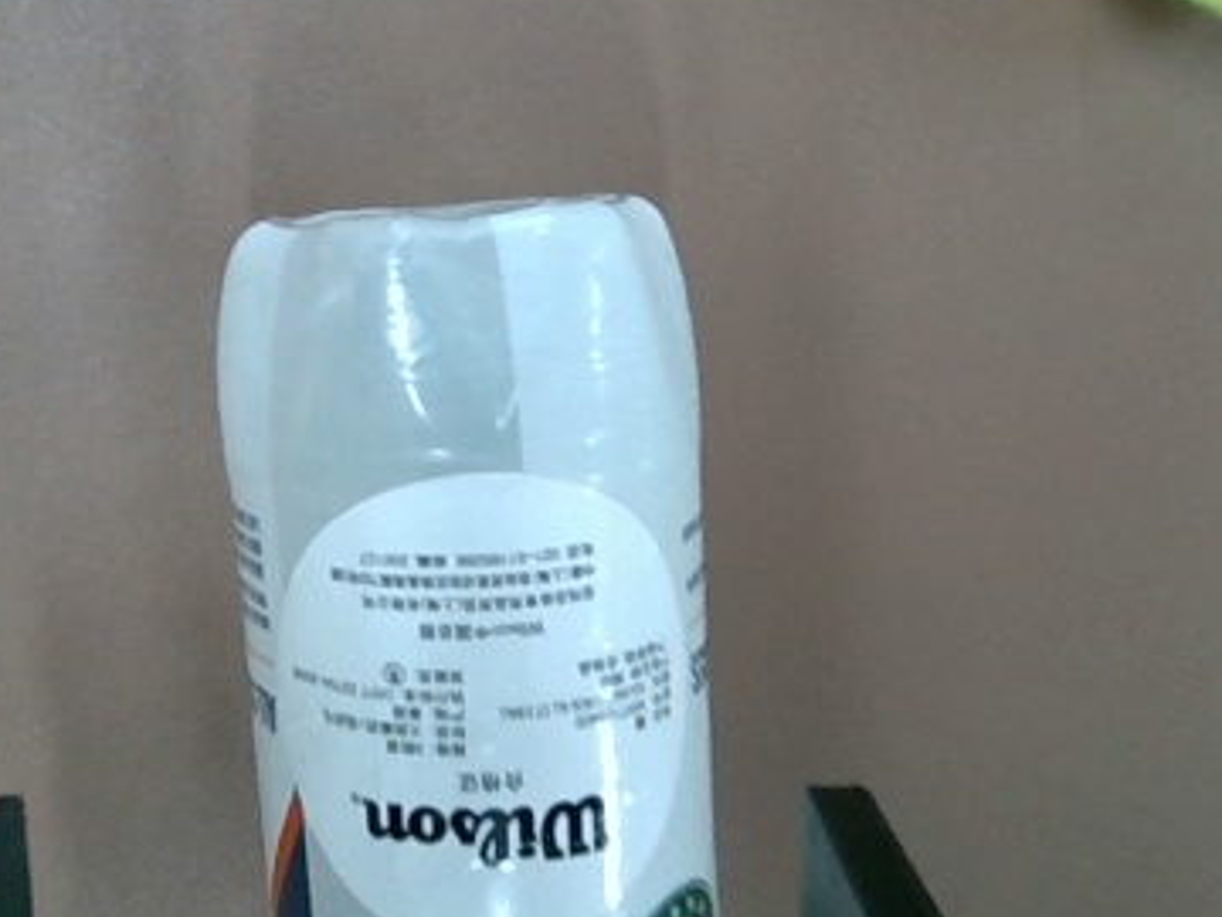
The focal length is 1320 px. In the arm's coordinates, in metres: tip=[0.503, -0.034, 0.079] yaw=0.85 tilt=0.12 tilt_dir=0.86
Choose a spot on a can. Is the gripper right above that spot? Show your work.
Can: pixel (480, 701)
Where the gripper would land: (409, 757)
Gap right in the picture ~ 0.010 m
Gap up in the picture ~ 0.009 m
Picture right, in the arm's axes = (cos(yaw), sin(yaw)) = (cos(0.85), sin(0.85)) = (0.660, 0.751)
Picture up, in the arm's axes = (-sin(yaw), cos(yaw)) = (-0.751, 0.660)
Move = gap right * picture right + gap up * picture up = 0.010 * (0.660, 0.751) + 0.009 * (-0.751, 0.660) = (0.000, 0.013) m
Target = tip + move = (0.503, -0.034) + (0.000, 0.013) = (0.503, -0.021) m
Distance to move = sqrt(0.000**2 + 0.013**2) = 0.013 m
Lined up (within 0.02 m)? 0.013 < 0.02, so yes
